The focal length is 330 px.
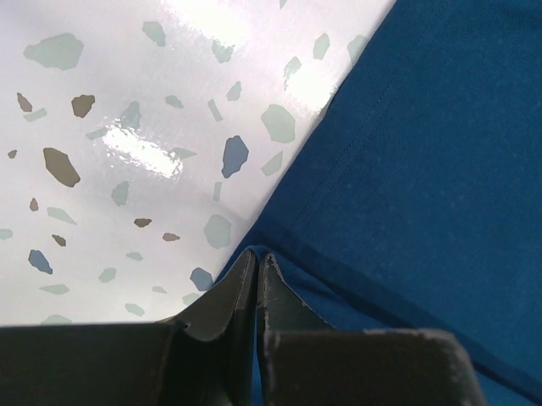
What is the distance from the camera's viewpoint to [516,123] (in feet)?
0.565

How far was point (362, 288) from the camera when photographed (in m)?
0.195

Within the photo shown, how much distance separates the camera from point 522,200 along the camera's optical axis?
0.188m

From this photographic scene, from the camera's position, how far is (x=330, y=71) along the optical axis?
157mm

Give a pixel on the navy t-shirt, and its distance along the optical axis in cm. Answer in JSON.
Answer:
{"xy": [423, 151], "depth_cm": 17.3}

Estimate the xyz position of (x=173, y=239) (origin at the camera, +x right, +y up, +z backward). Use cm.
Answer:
(-5.6, -1.8, -17.9)

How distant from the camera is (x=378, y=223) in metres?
0.184

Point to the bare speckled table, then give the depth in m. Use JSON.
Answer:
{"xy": [109, 127], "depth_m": 0.157}

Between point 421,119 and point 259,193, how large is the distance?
9.1 centimetres

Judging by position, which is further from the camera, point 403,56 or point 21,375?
point 403,56

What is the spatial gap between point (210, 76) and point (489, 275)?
0.199 meters

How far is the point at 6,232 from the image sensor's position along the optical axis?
0.555 ft

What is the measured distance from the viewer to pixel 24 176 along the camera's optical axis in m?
0.161

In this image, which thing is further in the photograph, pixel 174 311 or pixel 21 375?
pixel 174 311

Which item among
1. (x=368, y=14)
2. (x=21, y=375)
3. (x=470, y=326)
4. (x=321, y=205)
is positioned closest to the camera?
(x=21, y=375)

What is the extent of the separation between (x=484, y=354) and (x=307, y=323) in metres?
0.214

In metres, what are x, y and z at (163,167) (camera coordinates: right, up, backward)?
(-0.057, 0.019, -0.165)

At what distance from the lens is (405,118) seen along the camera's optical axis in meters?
0.167

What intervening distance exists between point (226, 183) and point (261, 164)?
2.0 cm
